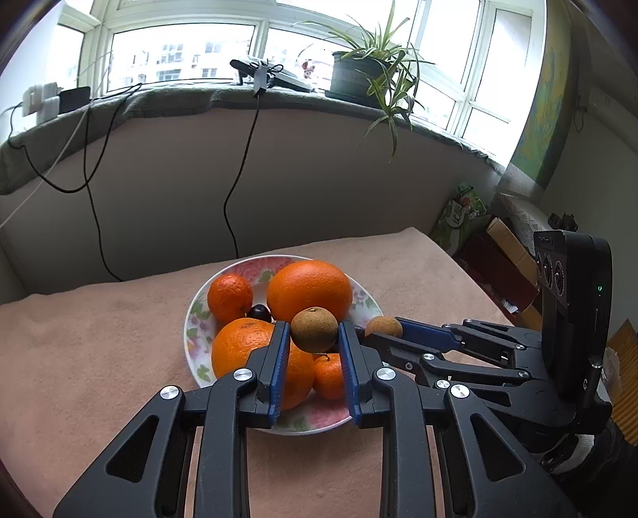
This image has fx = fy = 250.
* **the floral white ceramic plate @ [191, 331]/the dark cherry-like fruit @ [259, 312] farther from lens:** dark cherry-like fruit
* **camera-to-surface at [411, 387] distance (inches):** 2.8
* **farther of the surface at [488, 191] and the small round brown fruit @ [314, 329]:** surface at [488, 191]
* **Distance (the dark cherry-like fruit @ [259, 312], the surface at [258, 157]) (inches):** 10.3
* **distance from camera to the surface at [300, 331] (inches):** 4.5
